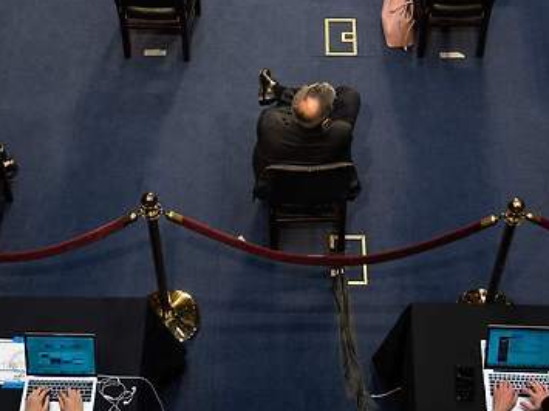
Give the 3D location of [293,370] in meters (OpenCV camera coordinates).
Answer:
(0.10, 0.88, 5.80)

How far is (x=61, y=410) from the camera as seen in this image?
4.83m

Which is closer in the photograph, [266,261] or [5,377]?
[5,377]

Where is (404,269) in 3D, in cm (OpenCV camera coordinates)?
(74, 37, 622)

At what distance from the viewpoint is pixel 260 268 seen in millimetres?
6220

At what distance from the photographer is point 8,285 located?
6.18 m

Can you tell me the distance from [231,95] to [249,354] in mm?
1902

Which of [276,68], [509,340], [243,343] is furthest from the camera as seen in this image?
[276,68]

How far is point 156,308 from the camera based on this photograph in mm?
5981

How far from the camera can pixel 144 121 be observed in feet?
22.5

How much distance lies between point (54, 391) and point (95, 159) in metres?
2.09

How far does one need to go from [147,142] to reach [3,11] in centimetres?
165

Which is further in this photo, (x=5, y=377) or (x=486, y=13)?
(x=486, y=13)

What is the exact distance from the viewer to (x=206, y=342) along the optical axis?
5911 mm

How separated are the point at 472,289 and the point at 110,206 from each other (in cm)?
217

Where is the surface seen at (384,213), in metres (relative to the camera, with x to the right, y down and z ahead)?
(0.65, 0.05, 6.43)

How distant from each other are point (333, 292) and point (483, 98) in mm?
1795

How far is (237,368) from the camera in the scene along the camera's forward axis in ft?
19.1

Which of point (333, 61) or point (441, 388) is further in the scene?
point (333, 61)

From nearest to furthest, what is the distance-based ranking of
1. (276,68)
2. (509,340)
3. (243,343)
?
1. (509,340)
2. (243,343)
3. (276,68)

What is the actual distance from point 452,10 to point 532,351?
2.79 m

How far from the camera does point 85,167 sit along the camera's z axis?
6642mm

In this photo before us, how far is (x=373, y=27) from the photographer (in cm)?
736
